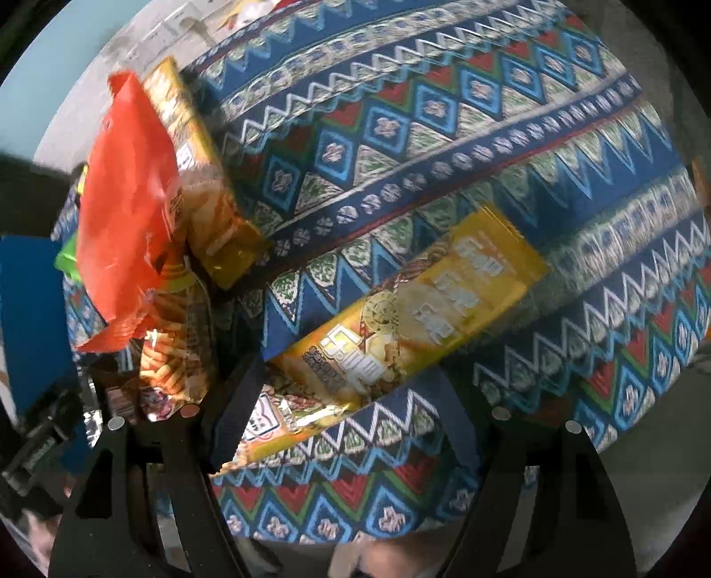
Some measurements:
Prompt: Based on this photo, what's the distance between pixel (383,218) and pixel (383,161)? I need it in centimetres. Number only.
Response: 3.5

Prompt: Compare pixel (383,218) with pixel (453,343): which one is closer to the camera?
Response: pixel (453,343)

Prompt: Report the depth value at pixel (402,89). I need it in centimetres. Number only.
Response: 14.0

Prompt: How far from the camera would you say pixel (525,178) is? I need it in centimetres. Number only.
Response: 11.8

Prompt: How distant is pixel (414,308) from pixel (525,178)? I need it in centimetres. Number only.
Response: 10.0

